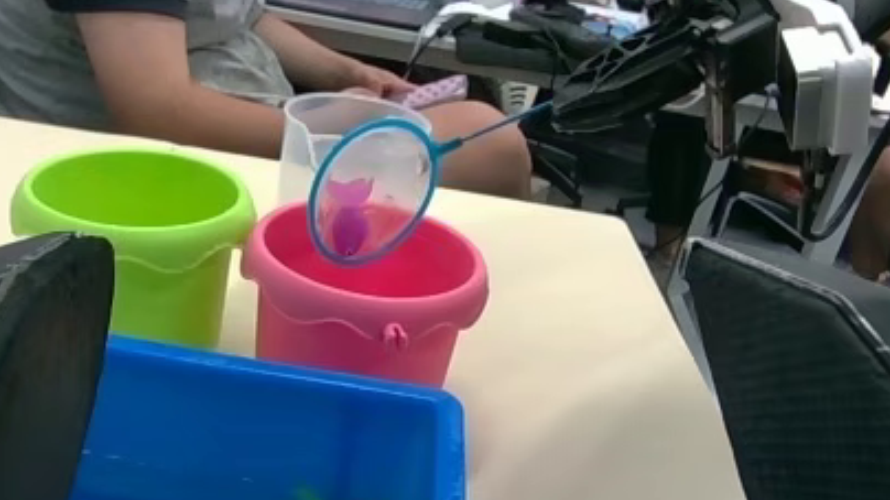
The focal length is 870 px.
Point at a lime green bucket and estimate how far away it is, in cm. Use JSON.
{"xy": [135, 205], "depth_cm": 48.6}
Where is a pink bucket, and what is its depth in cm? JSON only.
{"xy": [388, 316], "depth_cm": 38.0}
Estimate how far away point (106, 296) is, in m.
0.101
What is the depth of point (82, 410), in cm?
9.1
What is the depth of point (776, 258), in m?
0.086
